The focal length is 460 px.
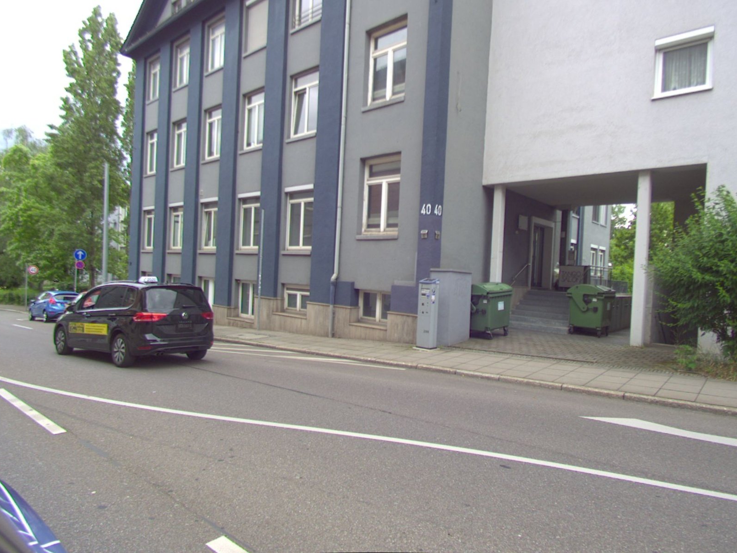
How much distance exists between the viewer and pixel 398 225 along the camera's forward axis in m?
13.8

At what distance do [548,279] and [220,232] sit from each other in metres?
13.2

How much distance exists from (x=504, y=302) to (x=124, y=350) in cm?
904

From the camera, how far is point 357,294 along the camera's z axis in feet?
45.6

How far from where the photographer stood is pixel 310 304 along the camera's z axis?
48.6 ft

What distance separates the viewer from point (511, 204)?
1535cm

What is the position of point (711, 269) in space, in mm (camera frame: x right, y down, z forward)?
(5956, -120, 7852)

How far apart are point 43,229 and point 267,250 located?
82.8ft

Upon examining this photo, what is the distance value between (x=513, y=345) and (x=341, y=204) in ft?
21.3

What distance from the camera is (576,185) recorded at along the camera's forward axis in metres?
13.8

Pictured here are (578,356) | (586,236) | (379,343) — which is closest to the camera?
(578,356)

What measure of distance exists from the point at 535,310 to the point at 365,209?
6509 millimetres

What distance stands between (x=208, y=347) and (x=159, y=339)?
0.86 metres

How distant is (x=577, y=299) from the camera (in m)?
13.0

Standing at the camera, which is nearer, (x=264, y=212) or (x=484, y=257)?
(x=484, y=257)

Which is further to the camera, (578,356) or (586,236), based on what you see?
(586,236)

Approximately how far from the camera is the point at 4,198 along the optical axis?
125ft

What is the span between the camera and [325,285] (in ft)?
47.2

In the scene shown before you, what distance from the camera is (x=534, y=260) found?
17.2m

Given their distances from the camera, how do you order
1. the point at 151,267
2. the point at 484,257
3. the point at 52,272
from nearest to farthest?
the point at 484,257
the point at 151,267
the point at 52,272

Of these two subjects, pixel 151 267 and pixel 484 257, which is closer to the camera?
pixel 484 257

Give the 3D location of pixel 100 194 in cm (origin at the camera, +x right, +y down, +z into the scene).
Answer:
(-1885, -562, 3274)

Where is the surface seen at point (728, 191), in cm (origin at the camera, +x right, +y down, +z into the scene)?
(645, -149, 810)
